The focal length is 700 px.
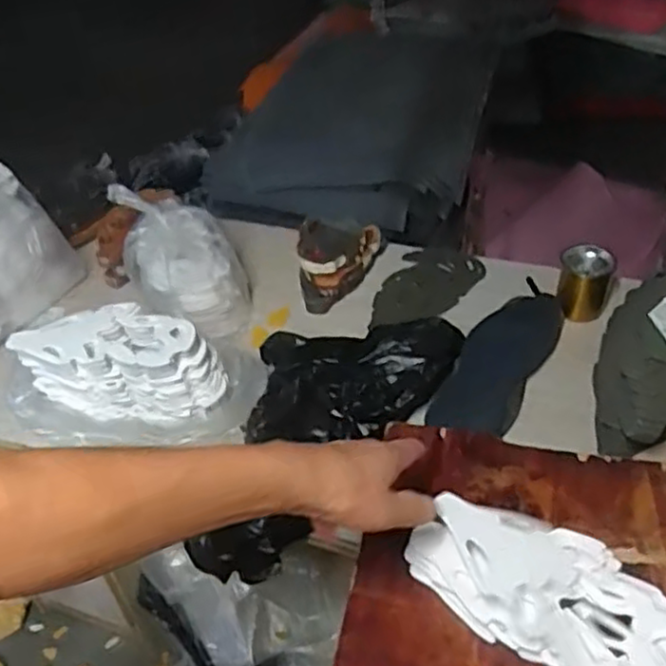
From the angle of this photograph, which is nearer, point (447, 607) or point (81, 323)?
point (447, 607)

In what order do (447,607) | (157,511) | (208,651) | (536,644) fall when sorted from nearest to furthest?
(157,511)
(536,644)
(447,607)
(208,651)

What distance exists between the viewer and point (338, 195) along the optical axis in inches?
66.33

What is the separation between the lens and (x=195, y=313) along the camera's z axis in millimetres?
1013

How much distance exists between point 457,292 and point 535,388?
0.714 ft

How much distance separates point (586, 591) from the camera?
0.589 meters

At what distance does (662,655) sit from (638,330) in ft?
1.263

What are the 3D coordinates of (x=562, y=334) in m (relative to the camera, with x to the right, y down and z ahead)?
(0.334, 0.002, 1.033)

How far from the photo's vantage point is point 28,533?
0.385 metres

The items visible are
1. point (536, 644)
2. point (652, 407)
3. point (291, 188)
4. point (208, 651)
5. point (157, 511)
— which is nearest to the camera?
point (157, 511)

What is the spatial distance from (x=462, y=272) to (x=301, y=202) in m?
0.686

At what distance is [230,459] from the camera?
462mm

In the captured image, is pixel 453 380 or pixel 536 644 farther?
pixel 453 380

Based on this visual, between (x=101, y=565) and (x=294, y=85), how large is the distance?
1610 millimetres

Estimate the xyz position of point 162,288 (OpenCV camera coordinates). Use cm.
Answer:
(-24.5, -6.5, 100.1)

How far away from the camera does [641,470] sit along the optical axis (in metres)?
0.698

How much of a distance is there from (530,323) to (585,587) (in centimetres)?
50.9

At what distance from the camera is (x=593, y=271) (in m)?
1.016

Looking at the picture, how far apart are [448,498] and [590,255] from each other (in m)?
0.550

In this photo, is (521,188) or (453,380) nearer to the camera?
(453,380)

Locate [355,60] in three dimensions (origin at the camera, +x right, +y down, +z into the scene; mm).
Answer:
(63, -757, 1926)

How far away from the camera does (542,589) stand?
0.576 meters

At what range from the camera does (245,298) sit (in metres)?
1.085
